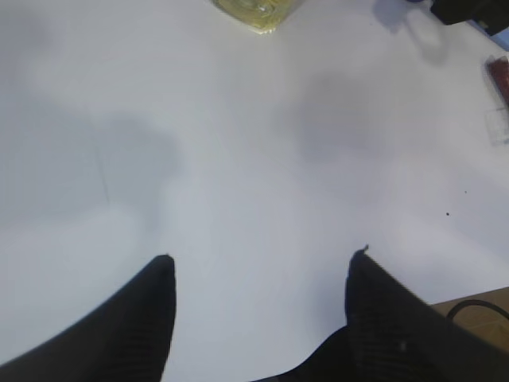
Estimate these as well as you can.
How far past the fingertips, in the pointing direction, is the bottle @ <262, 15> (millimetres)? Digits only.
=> 211
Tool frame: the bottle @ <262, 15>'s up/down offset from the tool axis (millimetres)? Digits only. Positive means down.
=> -80
